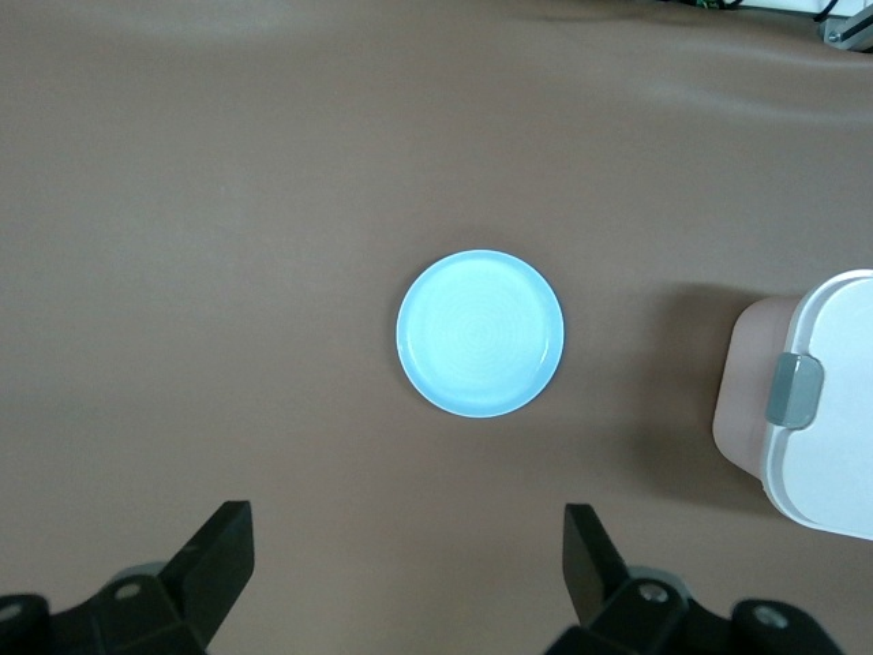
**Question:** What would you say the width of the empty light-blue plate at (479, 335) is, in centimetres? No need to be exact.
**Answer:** 19 cm.

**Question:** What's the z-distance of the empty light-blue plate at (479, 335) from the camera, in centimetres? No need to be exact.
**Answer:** 60 cm.

